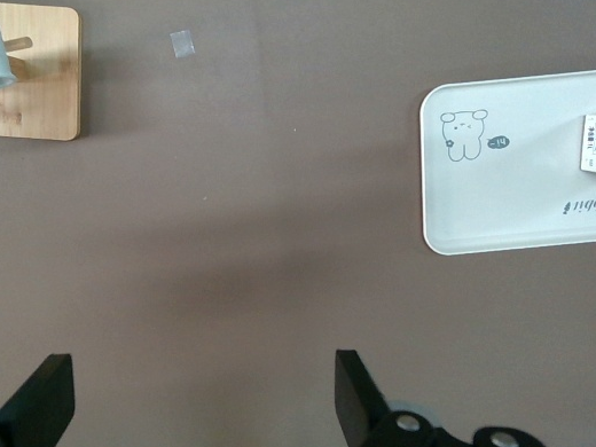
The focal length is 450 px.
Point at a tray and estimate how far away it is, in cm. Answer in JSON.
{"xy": [504, 182], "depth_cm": 57.0}
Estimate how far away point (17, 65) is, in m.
0.52
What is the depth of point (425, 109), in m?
0.55
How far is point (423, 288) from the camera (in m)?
0.59
